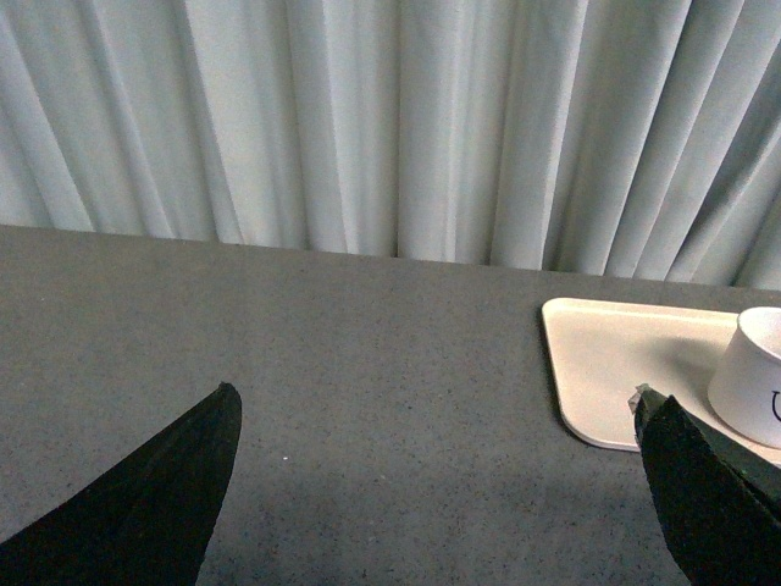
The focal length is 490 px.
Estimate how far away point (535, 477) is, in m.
0.376
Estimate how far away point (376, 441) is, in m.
0.405
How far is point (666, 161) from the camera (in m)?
0.549
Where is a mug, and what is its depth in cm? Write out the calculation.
Pixel: (745, 390)
Edges: (744, 311), (744, 435)
Apparent span = 435 − 311 = 124 px
Physical span ≈ 10.4 cm
Depth = focal length × physical span / apparent span = 490 × 10.4 / 124 = 41.1 cm
